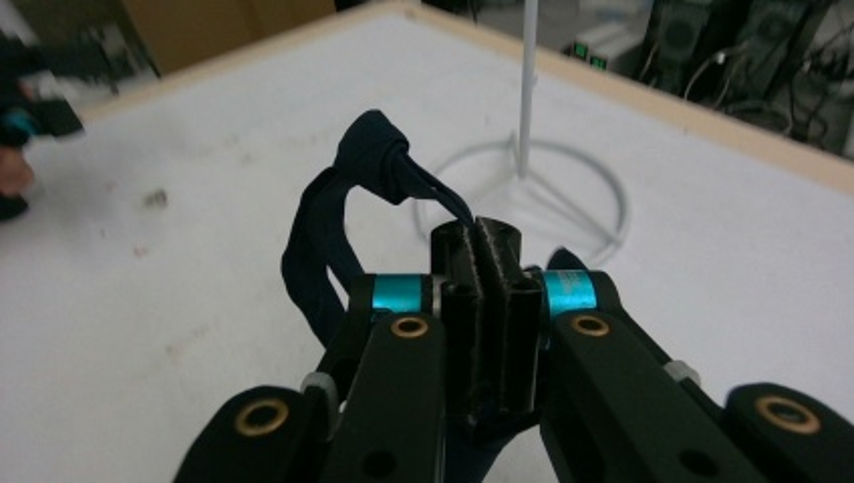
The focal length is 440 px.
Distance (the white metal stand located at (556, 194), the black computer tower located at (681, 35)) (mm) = 1294
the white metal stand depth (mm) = 291
